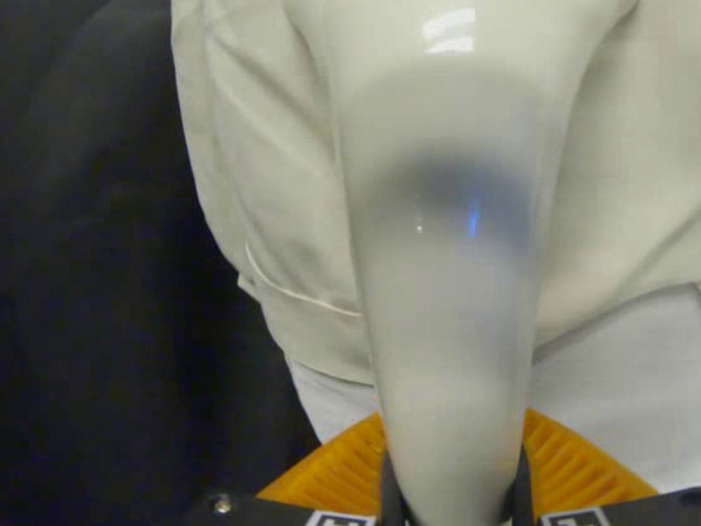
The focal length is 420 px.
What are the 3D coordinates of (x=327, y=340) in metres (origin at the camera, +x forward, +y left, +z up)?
(0.205, 0.013, -0.044)

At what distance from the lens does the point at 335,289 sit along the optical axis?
178 millimetres

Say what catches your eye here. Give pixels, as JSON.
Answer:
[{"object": "garment steamer", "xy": [455, 190]}]

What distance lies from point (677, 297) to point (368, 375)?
15.8 cm

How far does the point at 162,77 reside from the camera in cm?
27.6

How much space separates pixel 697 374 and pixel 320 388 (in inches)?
8.44

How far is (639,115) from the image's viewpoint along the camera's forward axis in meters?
0.10

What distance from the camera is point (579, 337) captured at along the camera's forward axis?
160 millimetres

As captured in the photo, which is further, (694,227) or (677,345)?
(677,345)

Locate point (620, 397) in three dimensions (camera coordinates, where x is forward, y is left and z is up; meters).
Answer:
(0.170, -0.132, -0.083)

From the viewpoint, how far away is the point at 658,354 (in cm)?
14.8

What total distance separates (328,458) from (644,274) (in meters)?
0.13

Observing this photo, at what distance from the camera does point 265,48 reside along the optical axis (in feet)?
0.43

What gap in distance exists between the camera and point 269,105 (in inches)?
5.64

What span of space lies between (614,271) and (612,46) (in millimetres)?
93

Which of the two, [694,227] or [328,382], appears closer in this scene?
[694,227]

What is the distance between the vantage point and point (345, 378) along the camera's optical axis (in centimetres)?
22.4

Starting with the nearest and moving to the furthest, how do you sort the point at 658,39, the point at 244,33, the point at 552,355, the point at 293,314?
1. the point at 658,39
2. the point at 244,33
3. the point at 552,355
4. the point at 293,314
